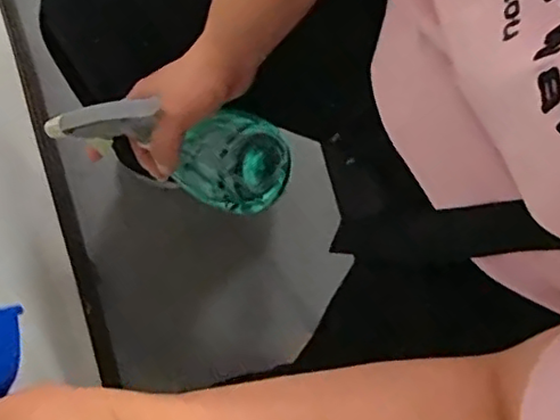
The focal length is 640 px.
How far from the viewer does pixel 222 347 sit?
0.940 meters

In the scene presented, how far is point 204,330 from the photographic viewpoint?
95.2 cm

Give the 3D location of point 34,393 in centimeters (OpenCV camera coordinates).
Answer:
(-11.7, 8.6, 30.1)

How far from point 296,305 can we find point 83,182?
368 mm

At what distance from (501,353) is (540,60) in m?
0.166

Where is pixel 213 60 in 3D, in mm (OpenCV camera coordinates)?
(-48, -104, 435)

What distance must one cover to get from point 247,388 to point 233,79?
212 mm

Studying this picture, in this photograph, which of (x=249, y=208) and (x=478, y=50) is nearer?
(x=478, y=50)

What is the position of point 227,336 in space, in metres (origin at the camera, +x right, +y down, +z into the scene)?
(-0.082, 0.181, 0.947)

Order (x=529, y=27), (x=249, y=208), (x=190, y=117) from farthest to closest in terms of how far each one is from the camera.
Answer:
(x=249, y=208) → (x=190, y=117) → (x=529, y=27)

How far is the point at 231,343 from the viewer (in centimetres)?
94.2

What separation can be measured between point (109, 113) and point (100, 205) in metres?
0.553

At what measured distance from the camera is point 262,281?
97.9 cm

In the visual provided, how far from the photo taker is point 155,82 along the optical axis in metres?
0.451

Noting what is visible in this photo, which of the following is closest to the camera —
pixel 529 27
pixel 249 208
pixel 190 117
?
pixel 529 27

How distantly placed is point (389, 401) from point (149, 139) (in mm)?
242

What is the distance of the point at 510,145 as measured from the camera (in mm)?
265

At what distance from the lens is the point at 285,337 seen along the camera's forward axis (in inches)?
36.82

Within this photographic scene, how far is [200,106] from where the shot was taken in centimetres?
44.4

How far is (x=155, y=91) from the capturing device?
444 mm

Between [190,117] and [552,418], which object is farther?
[190,117]
